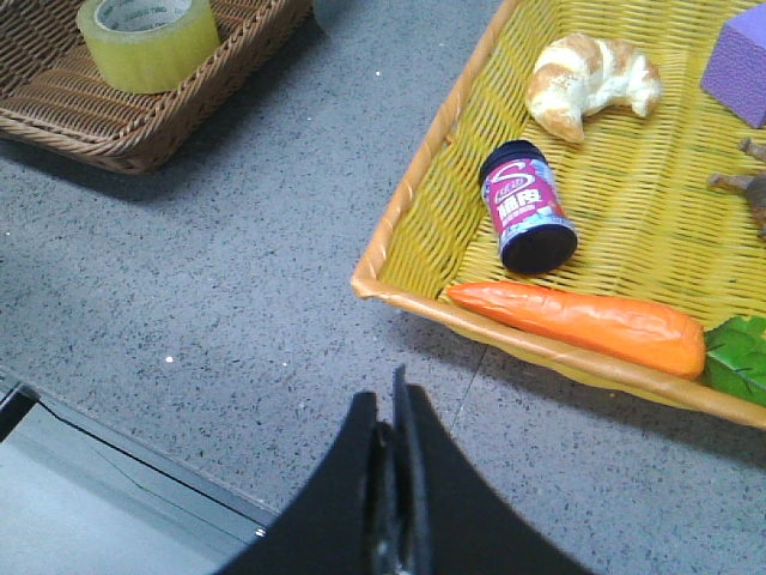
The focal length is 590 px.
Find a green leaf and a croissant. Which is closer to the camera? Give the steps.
Green leaf: pixel (739, 356), depth ≈ 30.5 cm
Croissant: pixel (588, 72), depth ≈ 43.8 cm
Depths: 30.5 < 43.8
Closer to the camera: green leaf
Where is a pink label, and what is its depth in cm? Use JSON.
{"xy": [527, 205], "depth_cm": 35.8}
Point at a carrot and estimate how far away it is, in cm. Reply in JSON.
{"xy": [581, 322], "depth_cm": 32.5}
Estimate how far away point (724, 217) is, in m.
0.408
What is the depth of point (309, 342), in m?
0.372
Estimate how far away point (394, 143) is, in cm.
48.3
